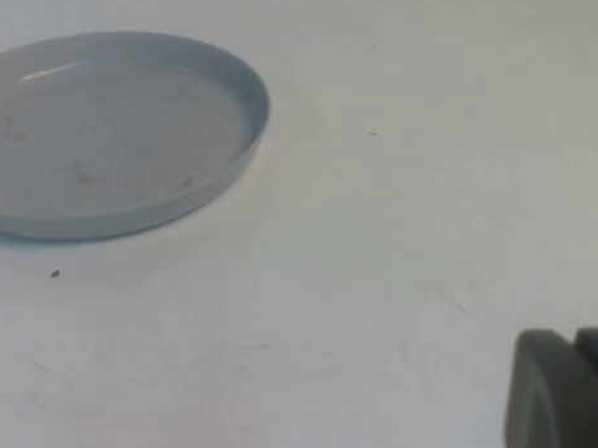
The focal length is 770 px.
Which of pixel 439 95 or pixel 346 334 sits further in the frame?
pixel 439 95

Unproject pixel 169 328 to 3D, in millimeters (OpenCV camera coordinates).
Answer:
(-53, 43, 315)

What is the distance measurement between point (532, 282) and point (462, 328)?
4.5cm

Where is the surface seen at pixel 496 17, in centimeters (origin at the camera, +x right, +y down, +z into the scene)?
(14.0, -14.7, 56.1)

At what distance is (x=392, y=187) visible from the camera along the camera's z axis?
39.6 cm

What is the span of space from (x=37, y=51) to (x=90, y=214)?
17.6cm

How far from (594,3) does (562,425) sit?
562 millimetres

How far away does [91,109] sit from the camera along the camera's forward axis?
44.9 centimetres

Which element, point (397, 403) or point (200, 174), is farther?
point (200, 174)

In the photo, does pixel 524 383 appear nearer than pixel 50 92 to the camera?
Yes

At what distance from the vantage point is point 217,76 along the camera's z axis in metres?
0.47

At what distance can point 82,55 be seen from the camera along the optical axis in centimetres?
48.7

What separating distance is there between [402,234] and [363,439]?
11.8 centimetres

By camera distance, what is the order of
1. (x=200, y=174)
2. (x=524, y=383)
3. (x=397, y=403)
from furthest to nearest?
(x=200, y=174) > (x=397, y=403) > (x=524, y=383)

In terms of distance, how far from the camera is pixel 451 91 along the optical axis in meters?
0.48

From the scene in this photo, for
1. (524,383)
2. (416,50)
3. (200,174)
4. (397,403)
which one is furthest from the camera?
(416,50)

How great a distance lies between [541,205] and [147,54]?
10.18 inches

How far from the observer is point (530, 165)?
1.364 ft

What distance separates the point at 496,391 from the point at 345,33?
0.31 meters

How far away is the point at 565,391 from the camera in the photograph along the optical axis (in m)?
0.10

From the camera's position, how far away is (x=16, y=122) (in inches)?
17.14

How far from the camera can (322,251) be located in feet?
1.17

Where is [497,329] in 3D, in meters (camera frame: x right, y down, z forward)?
(0.082, 0.044, 0.321)
